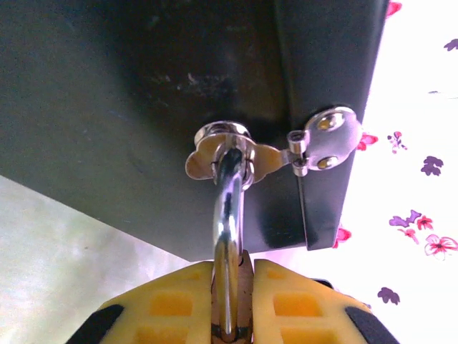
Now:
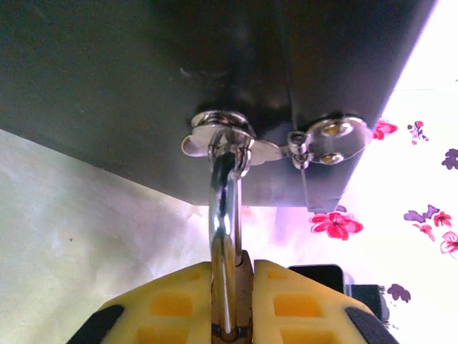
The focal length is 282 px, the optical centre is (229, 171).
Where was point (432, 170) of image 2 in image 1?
[412, 178]
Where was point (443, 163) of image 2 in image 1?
[422, 170]
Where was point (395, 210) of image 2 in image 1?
[380, 216]
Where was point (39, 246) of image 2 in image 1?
[63, 257]
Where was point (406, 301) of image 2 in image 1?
[396, 303]
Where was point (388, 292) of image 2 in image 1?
[379, 295]
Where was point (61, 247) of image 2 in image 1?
[79, 258]
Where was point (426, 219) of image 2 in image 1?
[410, 224]
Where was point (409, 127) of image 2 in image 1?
[389, 137]
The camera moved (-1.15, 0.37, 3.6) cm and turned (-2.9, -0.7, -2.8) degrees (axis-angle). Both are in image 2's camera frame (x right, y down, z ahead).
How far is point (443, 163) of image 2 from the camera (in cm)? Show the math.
Same point in image 1: (422, 170)
Lens distortion: small
Corrected for the turn = (422, 170) rotated by (2.9, 0.7, 2.8) degrees = (427, 165)
Shift in x = 427 - 443 = -16 px
Pixels from centre = 427 - 229 = 198 px
Depth = (focal length * move right - pixels from centre * move ahead) / shift = (282 * (-1.15) - 198 * 3.6) / (-16) = (-324.3 - 712.8) / (-16) = -1037.1 / (-16) = 64.8 cm
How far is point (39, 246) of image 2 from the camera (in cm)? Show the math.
Same point in image 1: (63, 257)
Lens distortion: small
Corrected for the turn = (63, 257) rotated by (2.9, 0.7, 2.8) degrees = (66, 233)
Shift in x = 66 - 39 = 27 px
Pixels from centre = 66 - 229 = -163 px
Depth = (focal length * move right - pixels from centre * move ahead) / shift = (282 * (-1.15) - (-163) * 3.6) / 27 = (-324.3 - (-586.8)) / 27 = 262.5 / 27 = 9.7 cm
